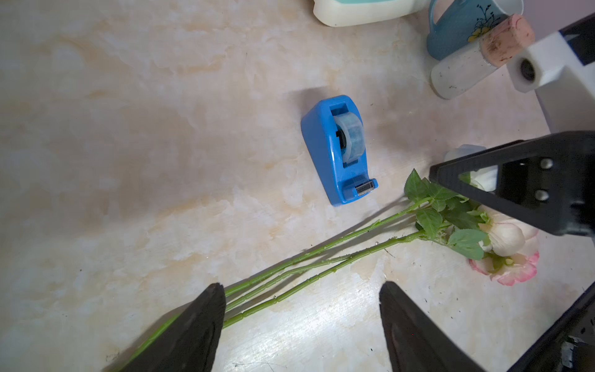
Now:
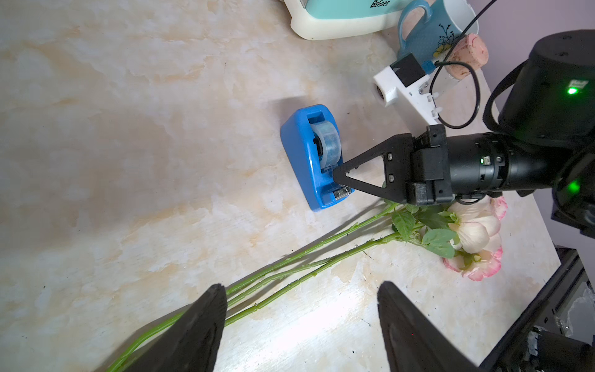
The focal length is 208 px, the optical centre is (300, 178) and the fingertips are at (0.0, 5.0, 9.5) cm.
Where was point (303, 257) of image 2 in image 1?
[322, 252]
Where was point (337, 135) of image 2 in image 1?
[361, 127]
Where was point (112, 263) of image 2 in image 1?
[140, 250]
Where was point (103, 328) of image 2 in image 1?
[133, 311]
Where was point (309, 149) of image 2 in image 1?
[331, 142]
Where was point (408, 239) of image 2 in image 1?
[433, 238]
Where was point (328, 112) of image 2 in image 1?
[351, 103]
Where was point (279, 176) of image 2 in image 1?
[299, 169]
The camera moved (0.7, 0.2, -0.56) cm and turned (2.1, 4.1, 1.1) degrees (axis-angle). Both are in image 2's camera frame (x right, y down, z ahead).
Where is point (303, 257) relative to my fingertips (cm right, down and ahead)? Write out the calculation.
In image 1: (322, 252)
Lens distortion: small
With the camera's turn undone = (322, 252) rotated by (-2.1, -4.1, -1.1) degrees = (309, 260)
Parallax in x = 309 - 303 = 6 px, too small to triangulate
Depth by eye ≈ 25.5 cm
Right of the camera ≈ 0.4 cm
Down from the camera ≈ 9.0 cm
From the fingertips = (right, down, depth) - fingertips = (0.4, 9.0, 25.5) - (0.0, 5.0, 9.5) = (0.4, 4.0, 16.0) cm
Between the fingers? no
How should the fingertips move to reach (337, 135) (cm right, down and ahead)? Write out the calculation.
In image 1: (361, 127)
Lens distortion: small
With the camera's turn undone = (361, 127) rotated by (-2.1, -4.1, -1.1) degrees = (344, 135)
Parallax in x = 344 - 337 = 7 px, too small to triangulate
Depth by eye ≈ 23.7 cm
Right of the camera ≈ 4.2 cm
Down from the camera ≈ -4.6 cm
From the fingertips = (right, down, depth) - fingertips = (4.2, -4.6, 23.7) - (0.0, 5.0, 9.5) = (4.2, -9.6, 14.2) cm
Between the fingers? no
